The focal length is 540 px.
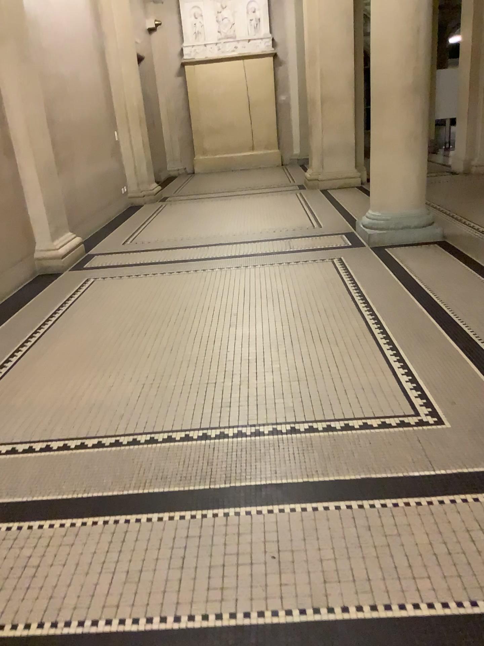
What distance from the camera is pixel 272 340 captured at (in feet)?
10.9

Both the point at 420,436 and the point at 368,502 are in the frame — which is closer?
the point at 368,502

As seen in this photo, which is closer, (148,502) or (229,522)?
(229,522)

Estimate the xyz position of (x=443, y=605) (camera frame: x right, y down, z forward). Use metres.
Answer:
(0.56, 0.80, 1.48)

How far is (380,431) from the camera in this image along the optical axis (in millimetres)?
2305

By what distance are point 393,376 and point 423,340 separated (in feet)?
1.59

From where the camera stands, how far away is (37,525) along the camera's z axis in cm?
194

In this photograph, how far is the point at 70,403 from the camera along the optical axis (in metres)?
2.79

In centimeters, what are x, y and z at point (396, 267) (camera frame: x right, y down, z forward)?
(131, -41, 453)

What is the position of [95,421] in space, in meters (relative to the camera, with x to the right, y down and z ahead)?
(-0.70, 0.51, 2.60)

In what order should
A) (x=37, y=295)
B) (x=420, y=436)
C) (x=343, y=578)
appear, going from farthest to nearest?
1. (x=37, y=295)
2. (x=420, y=436)
3. (x=343, y=578)

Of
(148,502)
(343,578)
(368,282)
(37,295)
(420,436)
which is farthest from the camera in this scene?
(37,295)

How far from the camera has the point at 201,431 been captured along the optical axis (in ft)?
7.98

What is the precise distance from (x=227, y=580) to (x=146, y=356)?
1805 mm

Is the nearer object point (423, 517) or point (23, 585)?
point (23, 585)

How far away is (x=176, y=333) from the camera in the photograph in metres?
3.57

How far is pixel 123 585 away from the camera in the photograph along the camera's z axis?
5.43 ft

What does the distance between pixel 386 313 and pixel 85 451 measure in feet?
7.00

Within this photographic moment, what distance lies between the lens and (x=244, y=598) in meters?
1.57

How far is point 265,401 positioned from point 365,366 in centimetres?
63

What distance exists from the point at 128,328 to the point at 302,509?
216 cm

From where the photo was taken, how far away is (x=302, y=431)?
2357mm

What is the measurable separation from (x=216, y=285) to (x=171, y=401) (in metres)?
1.92
